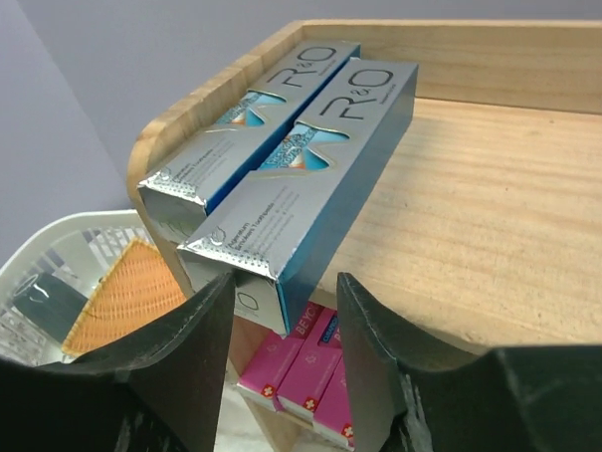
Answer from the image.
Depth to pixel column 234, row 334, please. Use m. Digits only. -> 0.319
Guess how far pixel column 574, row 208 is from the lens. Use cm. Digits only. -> 19.4
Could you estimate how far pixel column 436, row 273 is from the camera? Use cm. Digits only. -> 17.9
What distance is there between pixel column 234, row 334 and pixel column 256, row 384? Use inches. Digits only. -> 2.2
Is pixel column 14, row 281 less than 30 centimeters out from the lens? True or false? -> False
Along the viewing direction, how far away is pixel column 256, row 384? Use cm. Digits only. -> 34.0
